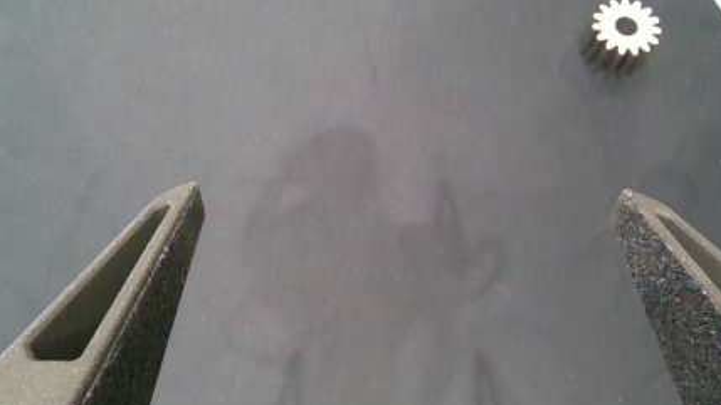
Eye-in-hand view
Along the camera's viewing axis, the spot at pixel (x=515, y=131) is 13.8 in out.
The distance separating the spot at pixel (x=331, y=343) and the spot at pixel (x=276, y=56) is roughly 7.7 in.
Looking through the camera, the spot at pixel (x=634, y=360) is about 11.9 in away.
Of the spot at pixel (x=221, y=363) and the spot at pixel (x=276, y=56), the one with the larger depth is the spot at pixel (x=276, y=56).
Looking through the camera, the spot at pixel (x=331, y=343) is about 12.2 in away.
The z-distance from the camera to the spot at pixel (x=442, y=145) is 13.7 in.
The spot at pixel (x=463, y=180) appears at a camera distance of 13.4 in.
